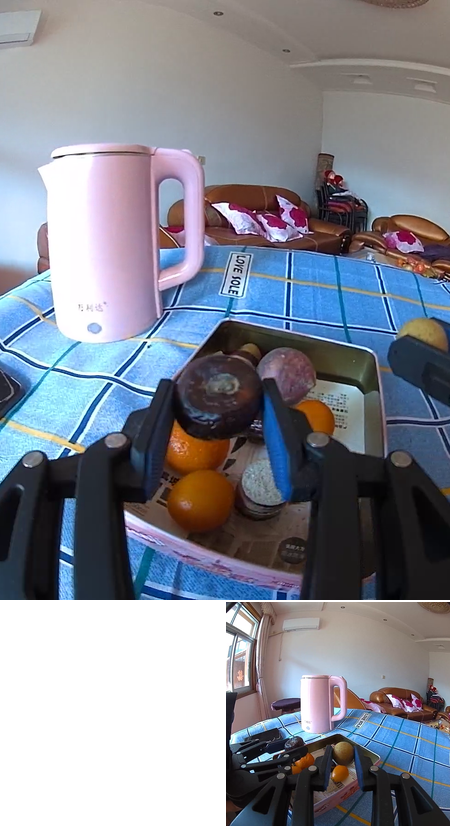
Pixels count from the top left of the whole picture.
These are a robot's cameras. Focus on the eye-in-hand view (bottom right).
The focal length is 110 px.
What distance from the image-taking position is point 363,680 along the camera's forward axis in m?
2.41

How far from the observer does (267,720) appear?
0.40 m

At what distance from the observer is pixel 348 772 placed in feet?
0.63

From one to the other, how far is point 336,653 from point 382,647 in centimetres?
129.7

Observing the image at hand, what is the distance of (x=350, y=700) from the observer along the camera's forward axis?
1.18 m

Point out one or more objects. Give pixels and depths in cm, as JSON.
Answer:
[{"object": "dull yellow-brown fruit", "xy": [343, 755], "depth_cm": 10.4}]

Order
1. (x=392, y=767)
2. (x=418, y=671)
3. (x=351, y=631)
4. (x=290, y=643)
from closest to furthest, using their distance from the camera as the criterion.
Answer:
(x=392, y=767) < (x=290, y=643) < (x=351, y=631) < (x=418, y=671)

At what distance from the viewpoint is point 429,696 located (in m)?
2.64

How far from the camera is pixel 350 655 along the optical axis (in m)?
2.17

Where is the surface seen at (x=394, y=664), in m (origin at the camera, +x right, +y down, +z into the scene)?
(1.591, -1.433, 2.465)

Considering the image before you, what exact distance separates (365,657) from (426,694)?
8.832ft

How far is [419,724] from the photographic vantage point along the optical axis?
1.054 feet

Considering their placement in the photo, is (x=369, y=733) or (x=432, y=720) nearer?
(x=369, y=733)

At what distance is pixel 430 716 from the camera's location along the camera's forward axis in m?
2.08

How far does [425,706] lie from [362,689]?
209.8 cm

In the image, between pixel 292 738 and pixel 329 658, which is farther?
pixel 329 658

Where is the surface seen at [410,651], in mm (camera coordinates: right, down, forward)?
(2357, -2143, 2433)

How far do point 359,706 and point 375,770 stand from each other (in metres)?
1.08
